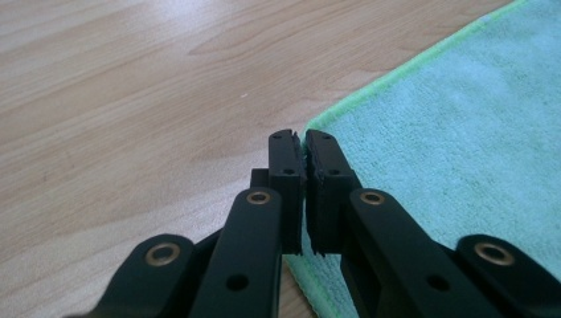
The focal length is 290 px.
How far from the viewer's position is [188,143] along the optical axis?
0.13 meters

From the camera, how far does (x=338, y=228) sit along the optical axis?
84 mm

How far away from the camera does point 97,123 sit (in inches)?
5.11

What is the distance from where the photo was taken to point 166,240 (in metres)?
0.07

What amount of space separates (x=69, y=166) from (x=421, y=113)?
0.16 meters

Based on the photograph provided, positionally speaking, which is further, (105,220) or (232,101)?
(232,101)

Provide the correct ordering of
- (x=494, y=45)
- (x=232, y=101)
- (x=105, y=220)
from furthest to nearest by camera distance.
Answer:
(x=494, y=45) > (x=232, y=101) > (x=105, y=220)

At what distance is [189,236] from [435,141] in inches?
4.74

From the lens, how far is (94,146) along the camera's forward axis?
4.94 inches

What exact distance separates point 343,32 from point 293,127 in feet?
0.23

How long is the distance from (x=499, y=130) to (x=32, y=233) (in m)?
0.21

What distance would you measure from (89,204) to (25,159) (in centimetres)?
3.6

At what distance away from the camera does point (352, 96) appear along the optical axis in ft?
0.47

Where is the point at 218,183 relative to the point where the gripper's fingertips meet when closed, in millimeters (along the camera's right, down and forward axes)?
(-36, 8, 11)

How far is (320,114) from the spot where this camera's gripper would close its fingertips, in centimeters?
3.8

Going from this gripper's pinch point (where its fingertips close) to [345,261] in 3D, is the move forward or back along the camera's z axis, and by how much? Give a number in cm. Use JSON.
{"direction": "back", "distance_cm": 3.1}

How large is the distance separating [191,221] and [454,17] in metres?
0.19

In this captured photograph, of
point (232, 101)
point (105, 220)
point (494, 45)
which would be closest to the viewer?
point (105, 220)

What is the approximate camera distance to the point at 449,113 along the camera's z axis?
0.476ft

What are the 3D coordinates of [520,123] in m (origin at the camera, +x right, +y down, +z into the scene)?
(0.123, -0.018, 0.146)

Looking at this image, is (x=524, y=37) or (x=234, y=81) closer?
(x=234, y=81)

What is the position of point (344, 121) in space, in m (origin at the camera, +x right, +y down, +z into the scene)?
(0.031, -0.018, 0.138)

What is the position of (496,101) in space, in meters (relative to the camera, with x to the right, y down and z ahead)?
(0.114, -0.031, 0.150)

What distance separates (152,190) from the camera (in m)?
0.12

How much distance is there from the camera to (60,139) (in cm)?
12.6

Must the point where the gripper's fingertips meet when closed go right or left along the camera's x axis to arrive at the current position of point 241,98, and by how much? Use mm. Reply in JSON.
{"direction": "left", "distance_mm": 29}

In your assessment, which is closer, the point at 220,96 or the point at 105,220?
the point at 105,220
